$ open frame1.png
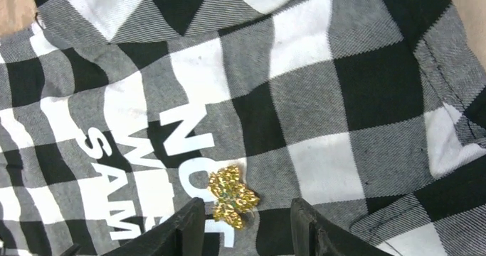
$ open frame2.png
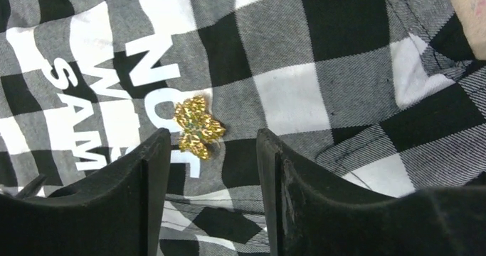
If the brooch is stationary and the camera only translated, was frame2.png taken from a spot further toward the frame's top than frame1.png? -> No
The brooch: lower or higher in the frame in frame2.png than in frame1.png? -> Higher
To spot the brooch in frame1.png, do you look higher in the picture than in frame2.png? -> No
